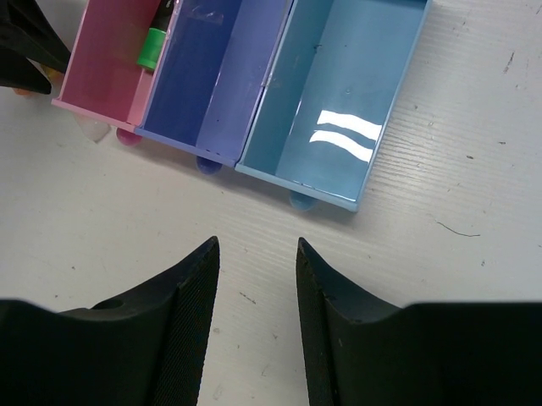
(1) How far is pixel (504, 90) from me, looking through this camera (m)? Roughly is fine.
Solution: 0.22 m.
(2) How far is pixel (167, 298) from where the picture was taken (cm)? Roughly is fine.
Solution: 8 cm.
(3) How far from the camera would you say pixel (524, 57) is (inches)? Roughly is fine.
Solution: 9 in.
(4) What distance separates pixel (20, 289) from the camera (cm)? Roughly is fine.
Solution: 33 cm.
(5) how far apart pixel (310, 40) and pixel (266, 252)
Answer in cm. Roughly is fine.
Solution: 16 cm.
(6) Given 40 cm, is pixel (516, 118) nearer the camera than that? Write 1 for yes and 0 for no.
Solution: 1
